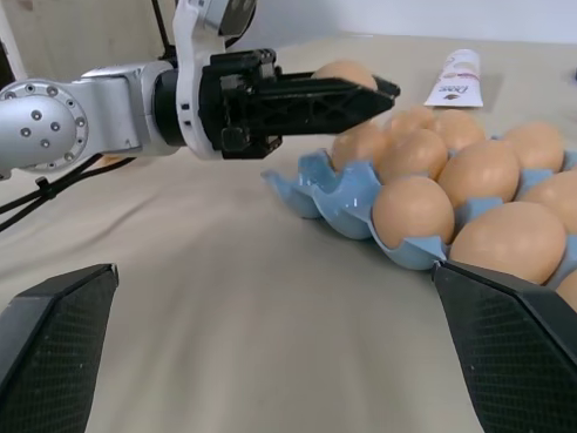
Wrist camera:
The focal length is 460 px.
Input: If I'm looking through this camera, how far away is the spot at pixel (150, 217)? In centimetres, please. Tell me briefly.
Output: The spot at pixel (150, 217) has a depth from the camera of 35.9 cm.
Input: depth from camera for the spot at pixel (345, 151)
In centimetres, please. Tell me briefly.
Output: The spot at pixel (345, 151) has a depth from the camera of 34.1 cm.
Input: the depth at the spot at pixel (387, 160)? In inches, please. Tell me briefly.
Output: The spot at pixel (387, 160) is at a depth of 12.4 in.
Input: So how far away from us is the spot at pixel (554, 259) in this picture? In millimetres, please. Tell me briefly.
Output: The spot at pixel (554, 259) appears at a camera distance of 213 mm.
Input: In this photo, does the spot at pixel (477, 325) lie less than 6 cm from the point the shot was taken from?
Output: no
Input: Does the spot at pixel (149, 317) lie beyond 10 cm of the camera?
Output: yes
